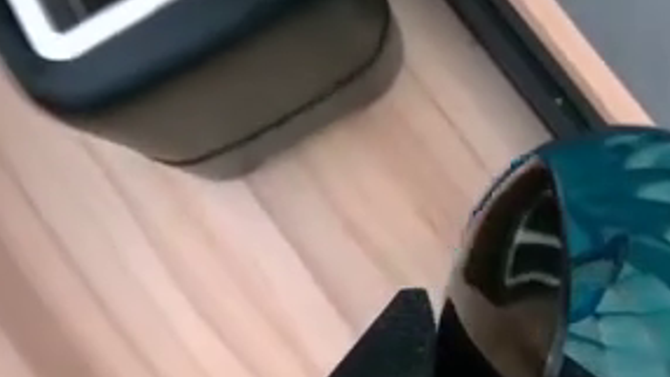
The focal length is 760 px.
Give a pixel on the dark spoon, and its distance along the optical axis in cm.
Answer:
(516, 289), 8.0 cm

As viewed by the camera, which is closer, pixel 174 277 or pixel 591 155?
pixel 591 155

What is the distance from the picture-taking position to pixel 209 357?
0.381 meters

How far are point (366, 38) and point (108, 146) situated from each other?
0.557 feet

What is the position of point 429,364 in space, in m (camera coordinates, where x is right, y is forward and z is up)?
(0.010, 0.080, -0.019)

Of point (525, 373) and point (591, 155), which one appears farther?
point (591, 155)

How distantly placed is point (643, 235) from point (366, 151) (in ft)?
0.561

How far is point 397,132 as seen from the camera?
37.6 centimetres

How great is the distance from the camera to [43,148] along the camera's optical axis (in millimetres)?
398

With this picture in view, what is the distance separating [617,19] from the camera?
112.8cm

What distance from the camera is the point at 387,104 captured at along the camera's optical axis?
14.80 inches

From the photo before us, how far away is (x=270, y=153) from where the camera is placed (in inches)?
14.52

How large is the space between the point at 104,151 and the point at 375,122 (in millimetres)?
140

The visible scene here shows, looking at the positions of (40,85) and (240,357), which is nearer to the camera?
(40,85)

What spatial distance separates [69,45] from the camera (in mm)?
230

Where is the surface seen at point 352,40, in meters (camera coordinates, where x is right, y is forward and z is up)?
(0.007, 0.278, 0.054)

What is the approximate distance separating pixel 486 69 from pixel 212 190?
5.89 inches

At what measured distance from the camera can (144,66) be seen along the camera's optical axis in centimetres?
22.6
